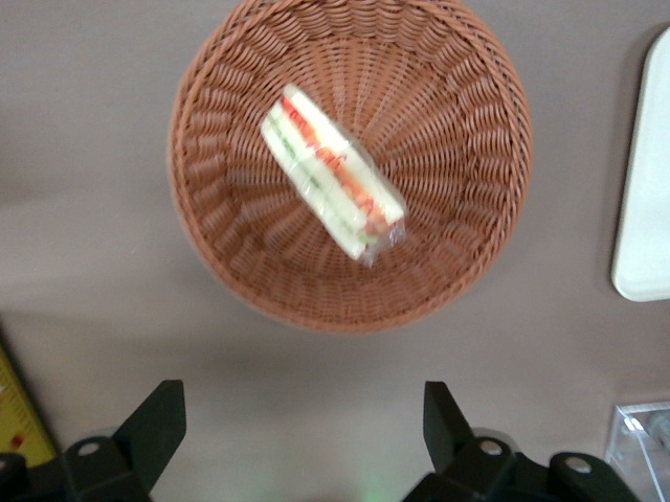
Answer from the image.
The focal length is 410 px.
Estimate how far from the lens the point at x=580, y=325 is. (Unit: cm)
45.2 cm
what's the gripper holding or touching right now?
nothing
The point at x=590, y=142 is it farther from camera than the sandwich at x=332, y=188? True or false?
true
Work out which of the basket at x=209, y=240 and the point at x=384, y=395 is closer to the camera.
the basket at x=209, y=240
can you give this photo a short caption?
wrapped sandwich in a wicker basket
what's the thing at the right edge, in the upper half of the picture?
it's a white, flat item with rounded corners that looks like a tray, partly cut off by the edge.
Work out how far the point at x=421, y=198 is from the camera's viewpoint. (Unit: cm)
37.9 cm
